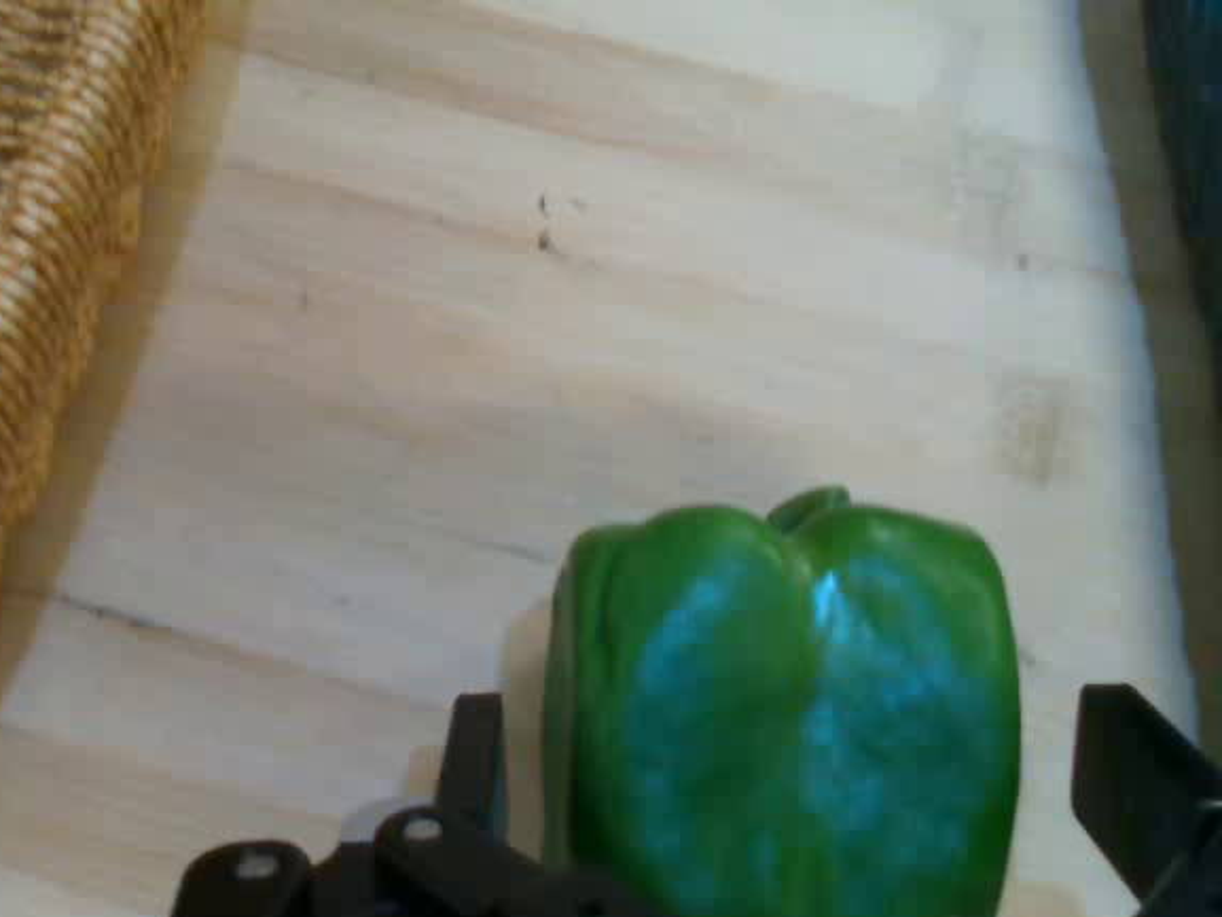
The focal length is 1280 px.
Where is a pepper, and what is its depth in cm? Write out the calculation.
Position in the image: (786, 710)
Endpoints: (545, 712), (1019, 712)
Span in the image = 1019 - 545 = 474 px
Real span ≈ 6.7 cm
Depth = focal length × real span / span in the image = 1280 × 6.7 / 474 = 18.1 cm
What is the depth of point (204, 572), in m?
0.233
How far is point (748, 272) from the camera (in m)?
0.250
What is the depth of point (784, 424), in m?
0.241
